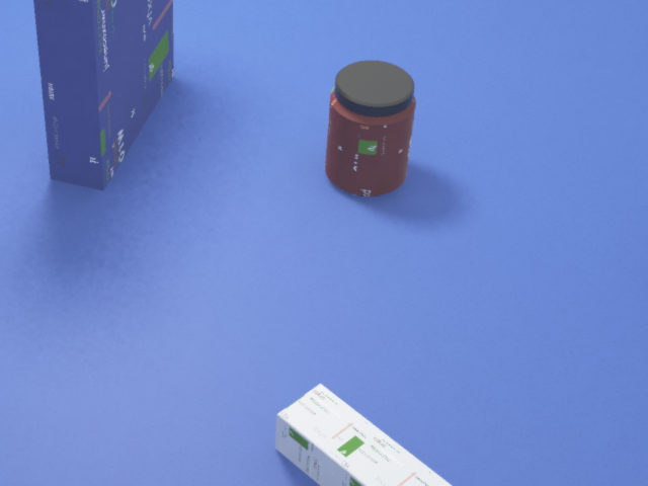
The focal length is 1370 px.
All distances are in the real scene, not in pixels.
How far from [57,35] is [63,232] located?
180 mm

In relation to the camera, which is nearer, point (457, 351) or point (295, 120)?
point (457, 351)

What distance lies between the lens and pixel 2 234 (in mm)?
1233

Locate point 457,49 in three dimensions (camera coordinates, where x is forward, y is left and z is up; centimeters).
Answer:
(150.2, -14.5, 21.2)

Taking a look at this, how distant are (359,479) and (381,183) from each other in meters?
0.37

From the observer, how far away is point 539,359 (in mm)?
1157

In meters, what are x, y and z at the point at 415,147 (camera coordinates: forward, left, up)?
(1.366, -0.091, 0.095)

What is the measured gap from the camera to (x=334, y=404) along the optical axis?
105.1 centimetres

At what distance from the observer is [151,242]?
1237mm

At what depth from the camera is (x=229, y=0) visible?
1.55 meters

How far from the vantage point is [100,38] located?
1.19 m

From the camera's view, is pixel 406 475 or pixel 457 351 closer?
pixel 406 475

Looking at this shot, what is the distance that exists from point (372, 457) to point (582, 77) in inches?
24.34

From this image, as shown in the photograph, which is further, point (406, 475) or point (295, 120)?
point (295, 120)

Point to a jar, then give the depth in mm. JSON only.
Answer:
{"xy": [370, 128], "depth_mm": 1242}

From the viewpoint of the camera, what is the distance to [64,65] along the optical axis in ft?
3.94

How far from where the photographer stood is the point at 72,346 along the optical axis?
1135 millimetres

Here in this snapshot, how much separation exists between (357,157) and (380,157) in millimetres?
20
